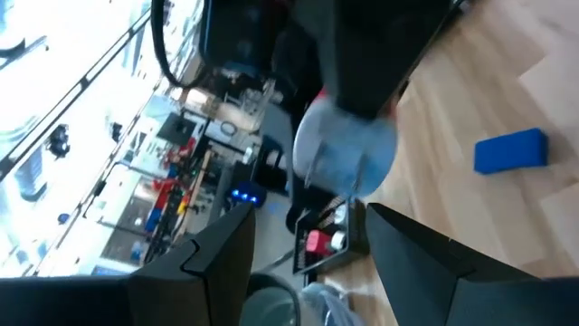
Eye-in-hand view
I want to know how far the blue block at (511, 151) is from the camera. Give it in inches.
~11.3 in

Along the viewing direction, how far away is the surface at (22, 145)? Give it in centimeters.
~319.2 cm

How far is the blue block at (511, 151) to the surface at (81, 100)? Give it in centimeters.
~444.0 cm

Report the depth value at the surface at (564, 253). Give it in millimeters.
~235 mm

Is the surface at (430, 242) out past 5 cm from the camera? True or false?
True

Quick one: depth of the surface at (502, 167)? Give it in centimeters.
~29.3 cm

